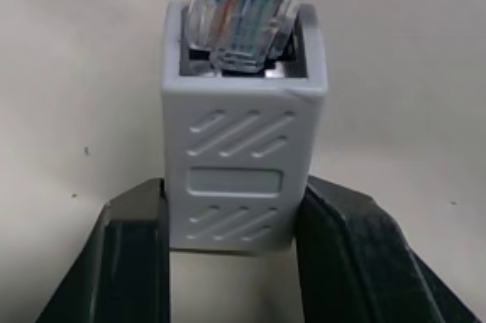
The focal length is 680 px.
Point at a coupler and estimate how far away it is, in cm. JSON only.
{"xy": [239, 137], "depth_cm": 8.5}
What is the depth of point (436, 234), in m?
0.110
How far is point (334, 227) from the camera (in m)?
0.080
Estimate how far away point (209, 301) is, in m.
0.099
